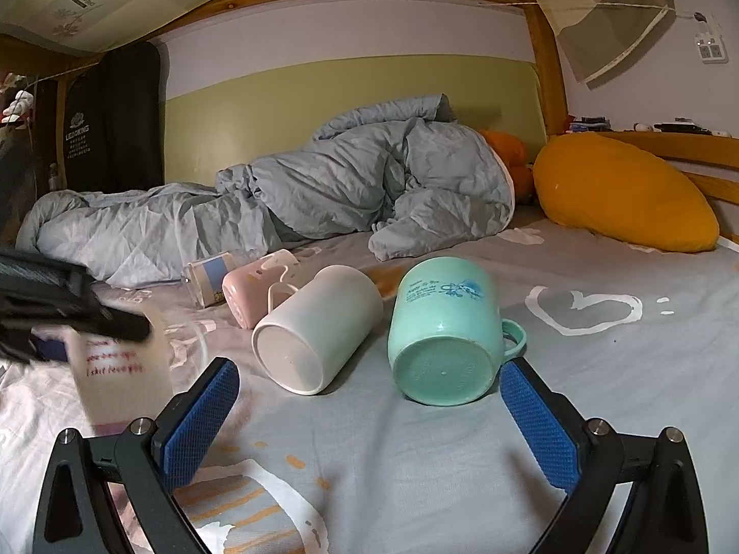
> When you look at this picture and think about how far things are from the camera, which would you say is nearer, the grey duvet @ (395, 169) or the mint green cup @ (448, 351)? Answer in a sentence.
The nearer one is the mint green cup.
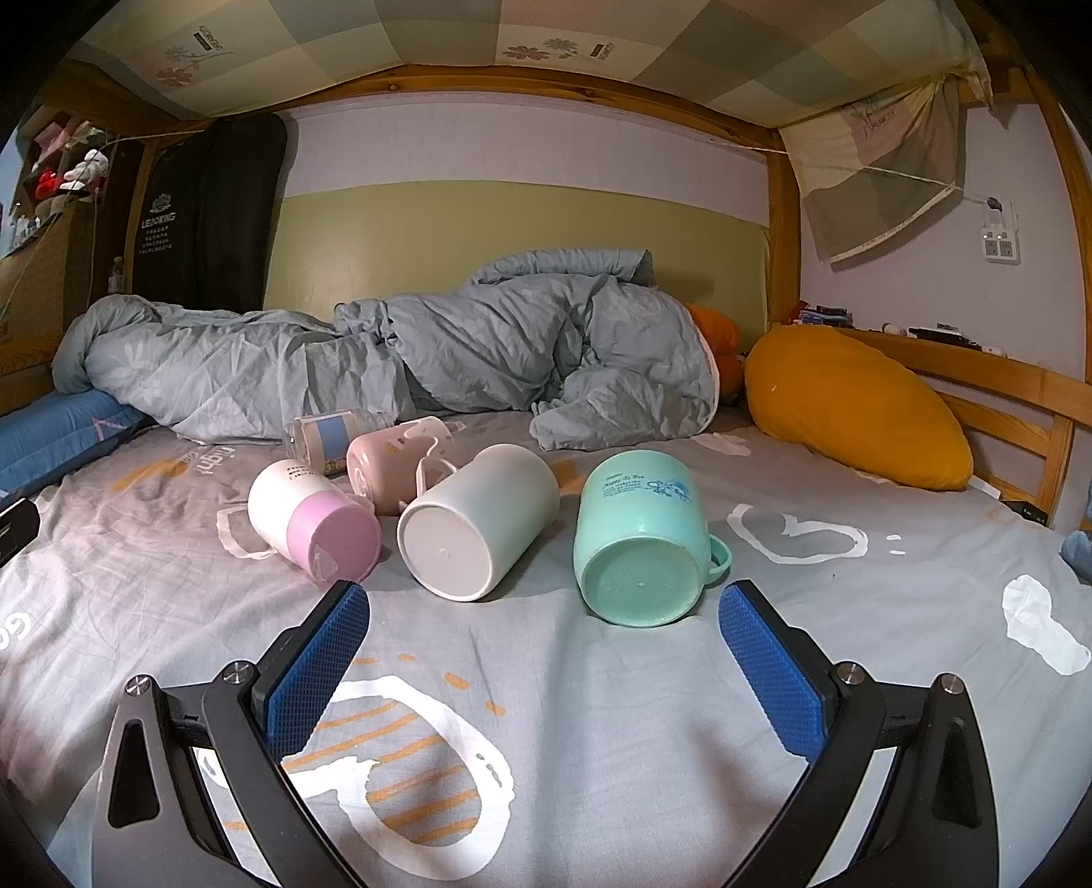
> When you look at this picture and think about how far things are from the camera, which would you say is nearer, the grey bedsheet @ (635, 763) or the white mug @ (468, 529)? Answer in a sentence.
The nearer one is the grey bedsheet.
